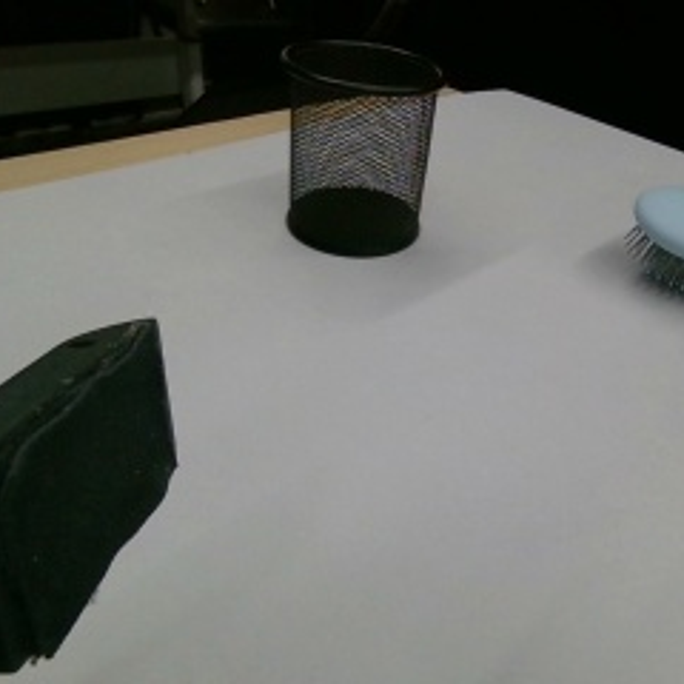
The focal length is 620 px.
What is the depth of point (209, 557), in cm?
20.0
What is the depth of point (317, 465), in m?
0.236
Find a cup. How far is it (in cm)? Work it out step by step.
Pixel: (357, 192)
Edges: (361, 44), (361, 255)
Size in the image = 255 - 44 = 211 px
Actual size ~ 12.6 cm
Depth = focal length * actual size / size in the image = 620 * 12.6 / 211 = 37.0 cm
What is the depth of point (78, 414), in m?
0.067
